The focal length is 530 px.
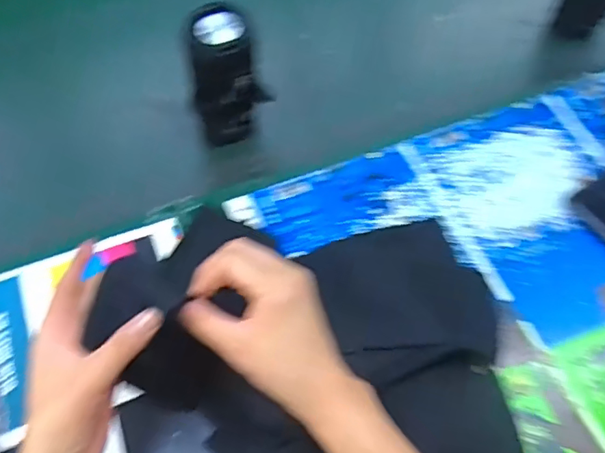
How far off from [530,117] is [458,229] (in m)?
0.17

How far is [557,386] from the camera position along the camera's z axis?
0.45m

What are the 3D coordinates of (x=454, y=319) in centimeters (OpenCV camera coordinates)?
(11.9, 7.4, 43.3)

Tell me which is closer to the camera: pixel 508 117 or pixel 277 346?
pixel 277 346

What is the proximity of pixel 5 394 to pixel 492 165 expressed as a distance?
50.0cm

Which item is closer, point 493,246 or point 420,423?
point 420,423

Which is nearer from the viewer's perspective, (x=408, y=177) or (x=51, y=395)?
(x=51, y=395)

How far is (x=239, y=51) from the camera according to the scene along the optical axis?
47.4 cm

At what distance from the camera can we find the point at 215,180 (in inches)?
24.04

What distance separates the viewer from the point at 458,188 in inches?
21.32

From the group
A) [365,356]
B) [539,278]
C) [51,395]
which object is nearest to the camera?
[51,395]

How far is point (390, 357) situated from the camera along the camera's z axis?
418 millimetres

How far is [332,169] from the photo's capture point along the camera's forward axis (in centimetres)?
55.5

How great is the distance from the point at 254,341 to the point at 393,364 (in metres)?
0.13

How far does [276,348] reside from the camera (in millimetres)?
348

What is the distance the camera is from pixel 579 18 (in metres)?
0.64

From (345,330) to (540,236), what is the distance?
0.22 m

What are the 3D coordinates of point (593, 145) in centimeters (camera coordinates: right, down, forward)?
(29.1, -8.2, 56.5)

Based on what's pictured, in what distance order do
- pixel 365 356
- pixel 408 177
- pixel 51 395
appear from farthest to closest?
pixel 408 177, pixel 365 356, pixel 51 395

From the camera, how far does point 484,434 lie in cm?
42.6

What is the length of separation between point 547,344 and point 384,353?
149 millimetres

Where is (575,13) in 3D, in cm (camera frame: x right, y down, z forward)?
(31.1, -24.5, 64.1)

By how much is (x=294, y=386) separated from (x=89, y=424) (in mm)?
134
